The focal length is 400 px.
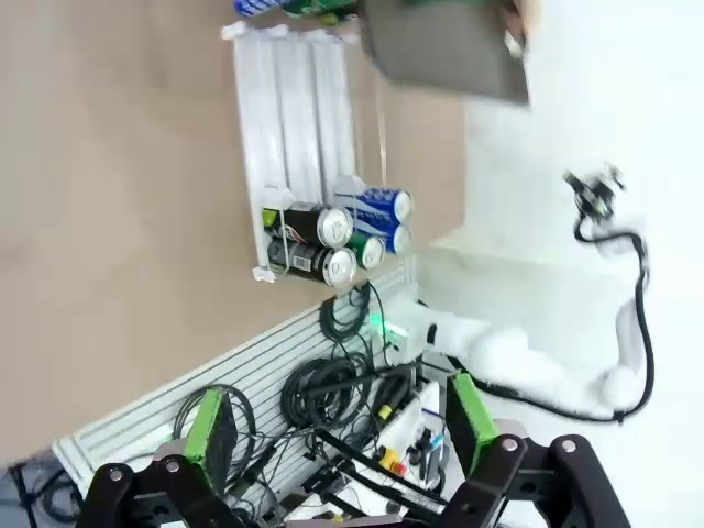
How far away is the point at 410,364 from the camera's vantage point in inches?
49.62

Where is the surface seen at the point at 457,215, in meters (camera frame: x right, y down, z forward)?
(0.297, -0.143, 1.063)

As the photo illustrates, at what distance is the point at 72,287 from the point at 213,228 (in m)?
0.212

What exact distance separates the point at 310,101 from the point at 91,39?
1.164 feet

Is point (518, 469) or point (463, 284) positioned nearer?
point (518, 469)

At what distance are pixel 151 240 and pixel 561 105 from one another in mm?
1803

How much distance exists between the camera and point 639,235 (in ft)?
2.499

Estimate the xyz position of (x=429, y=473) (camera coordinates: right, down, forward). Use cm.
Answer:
(32.2, 83.0, 142.9)

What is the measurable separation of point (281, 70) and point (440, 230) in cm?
61.0

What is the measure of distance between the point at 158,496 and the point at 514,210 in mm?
2022

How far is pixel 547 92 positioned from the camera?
1585mm

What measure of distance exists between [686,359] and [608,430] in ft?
2.026

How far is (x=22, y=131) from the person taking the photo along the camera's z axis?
12.22 inches

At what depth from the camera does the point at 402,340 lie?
1093mm

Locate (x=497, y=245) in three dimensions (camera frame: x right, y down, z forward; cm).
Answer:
(77.4, -11.0, 197.4)

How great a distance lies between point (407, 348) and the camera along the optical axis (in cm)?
109.4

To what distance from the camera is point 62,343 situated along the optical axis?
0.387m

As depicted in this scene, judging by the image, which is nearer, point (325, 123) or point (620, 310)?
point (325, 123)

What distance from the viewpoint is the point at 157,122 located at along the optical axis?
0.435 meters

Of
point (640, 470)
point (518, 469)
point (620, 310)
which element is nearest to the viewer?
point (518, 469)

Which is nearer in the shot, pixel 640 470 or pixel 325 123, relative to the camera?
pixel 325 123

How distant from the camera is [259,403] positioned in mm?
840

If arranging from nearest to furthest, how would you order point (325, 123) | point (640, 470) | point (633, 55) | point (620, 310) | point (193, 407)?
point (325, 123), point (193, 407), point (620, 310), point (633, 55), point (640, 470)
